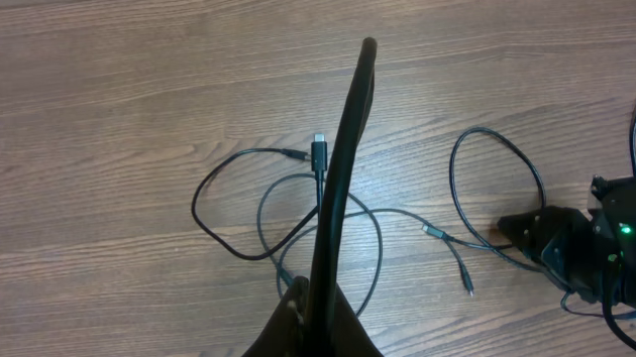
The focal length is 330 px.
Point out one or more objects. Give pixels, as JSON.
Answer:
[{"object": "cable", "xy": [319, 155]}]

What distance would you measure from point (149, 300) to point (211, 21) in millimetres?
419

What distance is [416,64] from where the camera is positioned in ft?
1.63

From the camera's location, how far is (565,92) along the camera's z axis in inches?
19.40

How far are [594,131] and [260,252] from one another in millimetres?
523

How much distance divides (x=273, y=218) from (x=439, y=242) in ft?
0.78

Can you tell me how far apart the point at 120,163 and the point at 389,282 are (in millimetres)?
419

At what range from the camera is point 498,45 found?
503 millimetres

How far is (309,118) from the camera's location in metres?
0.48

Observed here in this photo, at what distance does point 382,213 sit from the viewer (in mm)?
465

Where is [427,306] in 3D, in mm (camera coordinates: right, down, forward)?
(150, 175, 447)

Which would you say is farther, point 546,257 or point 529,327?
point 529,327

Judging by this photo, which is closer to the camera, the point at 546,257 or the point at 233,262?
the point at 546,257

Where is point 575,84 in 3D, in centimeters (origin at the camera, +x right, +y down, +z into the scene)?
(39.4, -14.4, 49.5)

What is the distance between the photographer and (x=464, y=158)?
47.7 centimetres

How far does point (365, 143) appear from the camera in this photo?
18.87 inches

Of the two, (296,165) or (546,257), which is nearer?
(546,257)

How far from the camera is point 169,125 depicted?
482 mm
